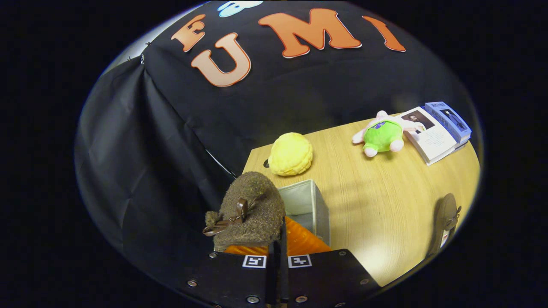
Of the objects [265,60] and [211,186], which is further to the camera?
[211,186]

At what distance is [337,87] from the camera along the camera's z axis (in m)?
0.48

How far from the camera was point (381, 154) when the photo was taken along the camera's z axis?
0.37 m

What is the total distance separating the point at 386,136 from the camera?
29.6cm

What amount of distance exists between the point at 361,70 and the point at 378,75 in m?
0.09

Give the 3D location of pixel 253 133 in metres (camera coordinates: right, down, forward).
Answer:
(-0.141, -0.172, 0.777)

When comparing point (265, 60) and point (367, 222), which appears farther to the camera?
point (265, 60)

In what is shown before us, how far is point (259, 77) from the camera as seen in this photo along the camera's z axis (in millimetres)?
517

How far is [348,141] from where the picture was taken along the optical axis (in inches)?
18.83

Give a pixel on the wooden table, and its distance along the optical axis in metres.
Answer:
[376,201], 0.283 metres

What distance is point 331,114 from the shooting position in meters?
0.60

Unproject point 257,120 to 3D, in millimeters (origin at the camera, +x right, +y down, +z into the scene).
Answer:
(-108, -235, 704)

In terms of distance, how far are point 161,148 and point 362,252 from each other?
985 millimetres

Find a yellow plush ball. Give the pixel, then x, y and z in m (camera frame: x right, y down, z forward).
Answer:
(291, 154), at (0.041, -0.019, 0.428)

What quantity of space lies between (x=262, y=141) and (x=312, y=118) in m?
0.33

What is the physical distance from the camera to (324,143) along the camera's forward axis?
1.750 feet

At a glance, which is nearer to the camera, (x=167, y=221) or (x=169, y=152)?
(x=167, y=221)

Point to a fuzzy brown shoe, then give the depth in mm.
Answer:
[252,209], 125 mm

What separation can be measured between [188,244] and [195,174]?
496 millimetres

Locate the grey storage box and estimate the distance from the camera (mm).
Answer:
[314, 205], 207 mm

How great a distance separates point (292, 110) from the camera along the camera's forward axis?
625mm
